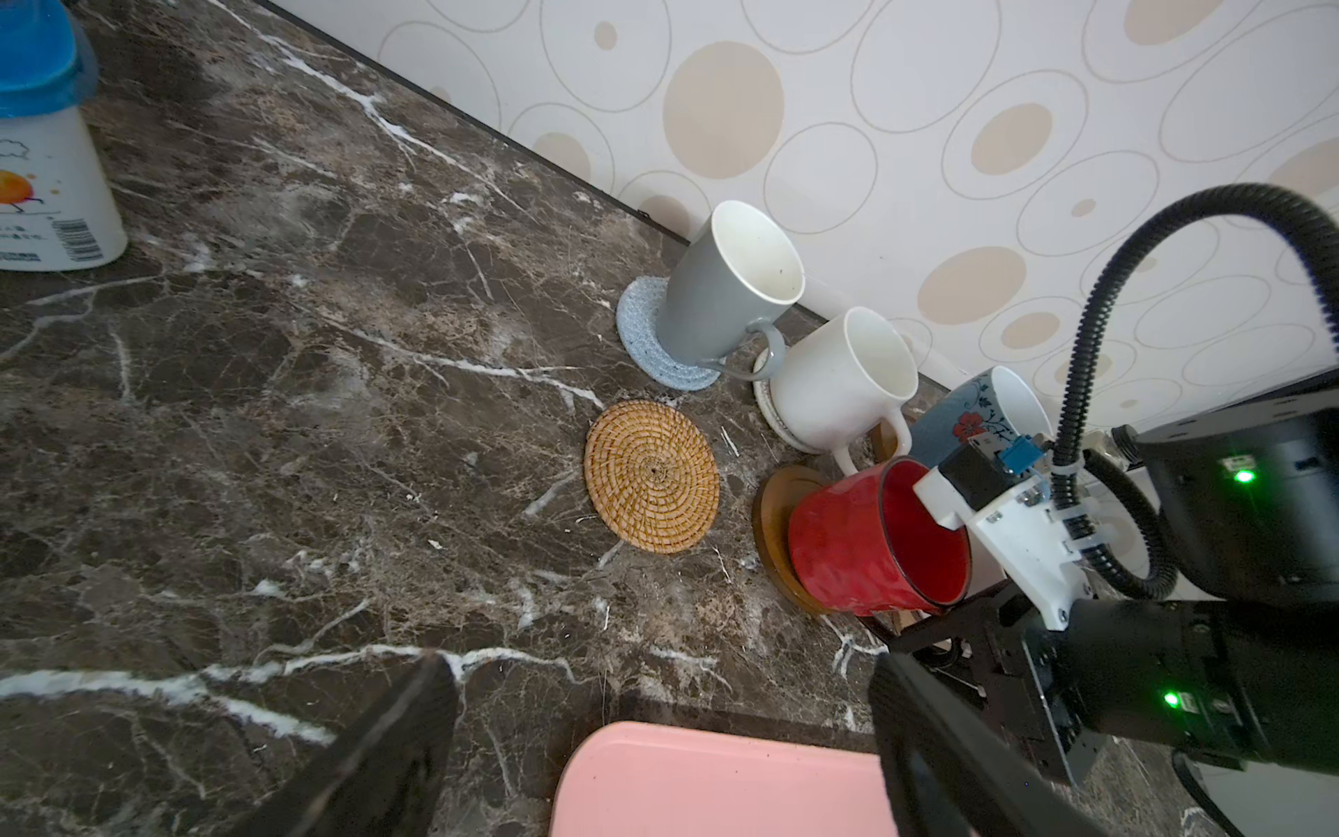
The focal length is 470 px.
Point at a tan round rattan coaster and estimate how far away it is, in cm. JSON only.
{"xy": [653, 480], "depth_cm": 32.6}
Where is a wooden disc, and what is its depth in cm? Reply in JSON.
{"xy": [774, 510], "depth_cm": 36.3}
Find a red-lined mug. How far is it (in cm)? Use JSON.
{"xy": [876, 556], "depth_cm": 28.3}
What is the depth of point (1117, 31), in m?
0.345
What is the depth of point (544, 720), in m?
0.241
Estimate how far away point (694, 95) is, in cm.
40.4
